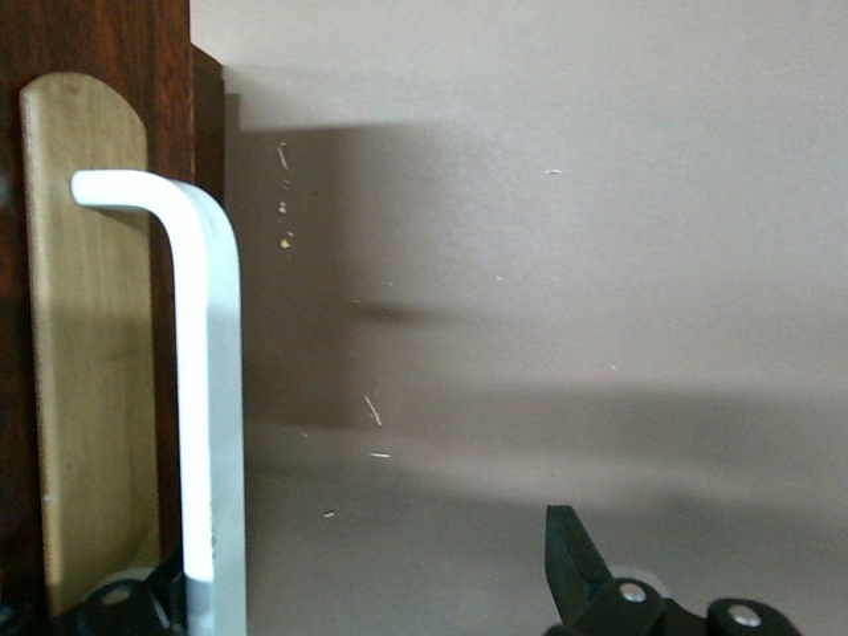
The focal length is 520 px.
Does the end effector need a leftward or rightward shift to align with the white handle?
left
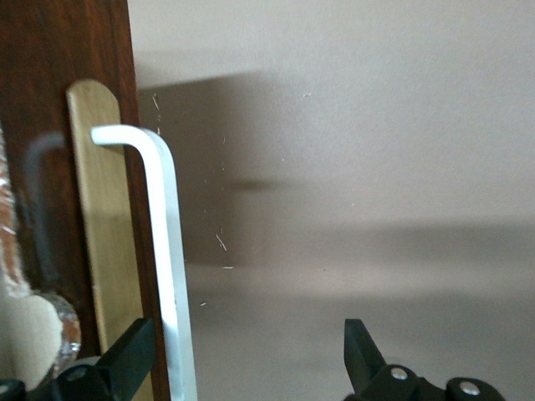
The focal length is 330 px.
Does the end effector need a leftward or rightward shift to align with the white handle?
left
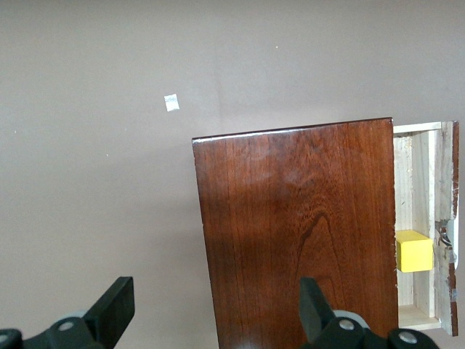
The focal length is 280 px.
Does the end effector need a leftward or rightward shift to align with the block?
right
